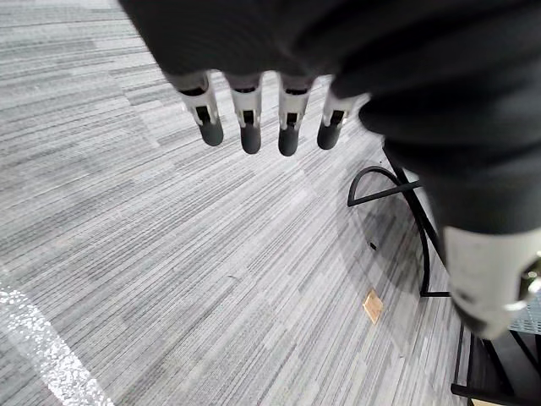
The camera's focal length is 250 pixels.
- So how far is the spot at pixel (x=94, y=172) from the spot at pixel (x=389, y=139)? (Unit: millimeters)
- about 544 millimeters
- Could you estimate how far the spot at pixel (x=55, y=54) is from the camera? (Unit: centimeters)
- about 47.0 centimeters
